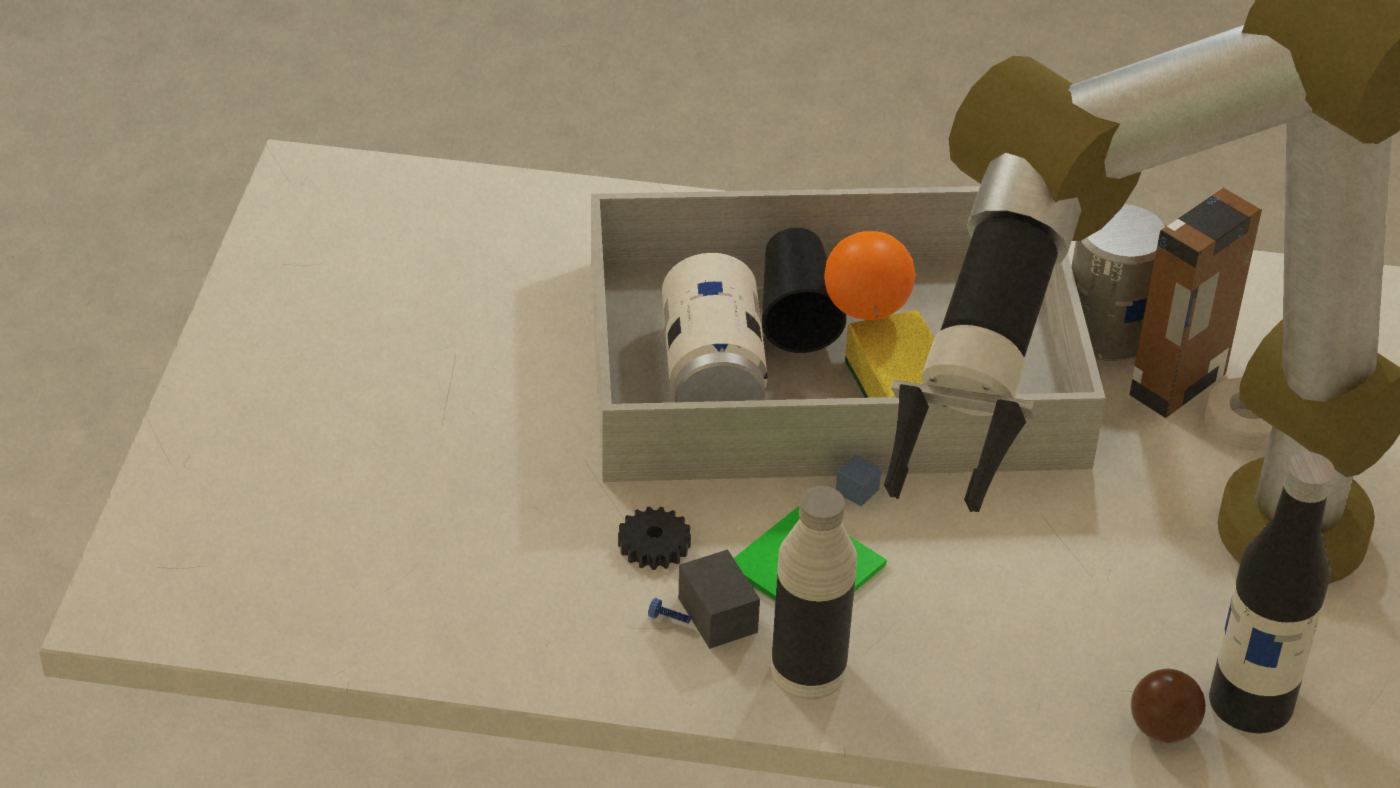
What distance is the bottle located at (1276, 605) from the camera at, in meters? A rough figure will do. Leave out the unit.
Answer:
1.8
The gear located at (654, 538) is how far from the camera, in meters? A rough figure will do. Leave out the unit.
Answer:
2.0
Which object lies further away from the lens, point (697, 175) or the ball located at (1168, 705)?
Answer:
point (697, 175)
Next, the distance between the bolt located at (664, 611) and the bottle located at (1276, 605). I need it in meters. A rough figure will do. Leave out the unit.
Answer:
0.4
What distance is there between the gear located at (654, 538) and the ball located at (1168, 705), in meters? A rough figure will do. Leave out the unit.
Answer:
0.4
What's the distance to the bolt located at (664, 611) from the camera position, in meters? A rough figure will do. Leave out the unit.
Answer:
1.9
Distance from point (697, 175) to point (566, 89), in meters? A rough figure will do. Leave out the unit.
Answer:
0.3
